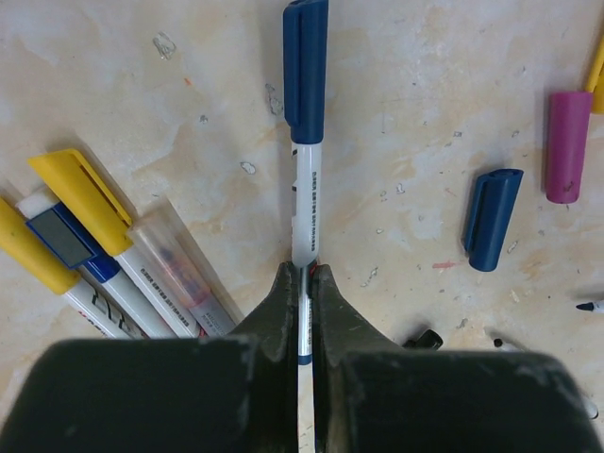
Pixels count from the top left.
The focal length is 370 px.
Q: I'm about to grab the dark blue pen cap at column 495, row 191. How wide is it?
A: 14 millimetres
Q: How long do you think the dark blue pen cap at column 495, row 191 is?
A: 41 millimetres
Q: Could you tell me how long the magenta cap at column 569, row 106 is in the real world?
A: 41 millimetres
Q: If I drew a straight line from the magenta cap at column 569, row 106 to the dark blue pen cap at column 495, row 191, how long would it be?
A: 36 millimetres
